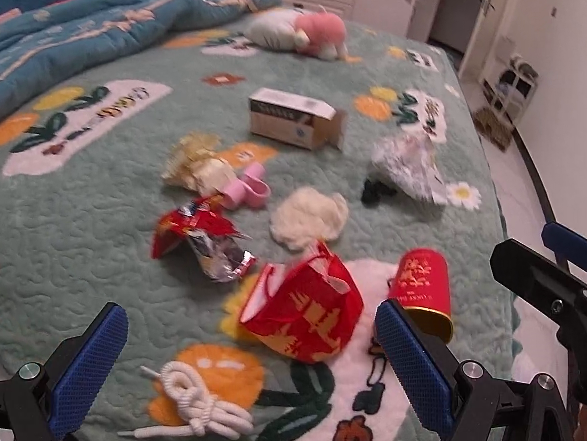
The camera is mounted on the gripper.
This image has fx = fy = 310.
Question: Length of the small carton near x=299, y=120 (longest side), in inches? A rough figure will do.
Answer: Estimated 5 inches.

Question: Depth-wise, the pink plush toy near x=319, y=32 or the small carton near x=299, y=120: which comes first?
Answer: I'd say the small carton.

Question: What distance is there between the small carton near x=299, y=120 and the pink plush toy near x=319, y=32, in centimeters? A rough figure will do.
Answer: About 45 centimeters, straight-line.

